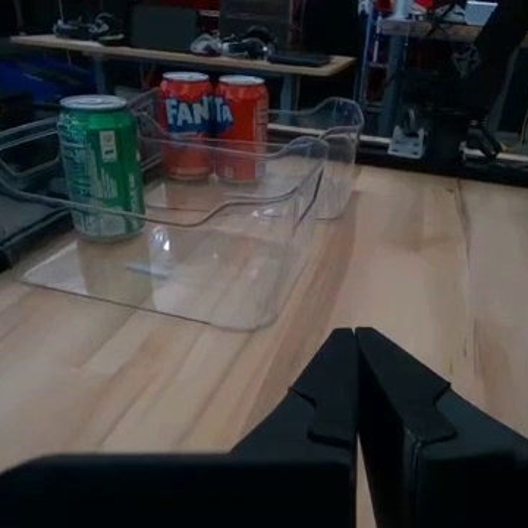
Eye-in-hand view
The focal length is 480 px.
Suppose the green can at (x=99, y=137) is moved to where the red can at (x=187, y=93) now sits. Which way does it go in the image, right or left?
right

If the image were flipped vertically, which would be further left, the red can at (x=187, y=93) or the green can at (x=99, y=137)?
the green can

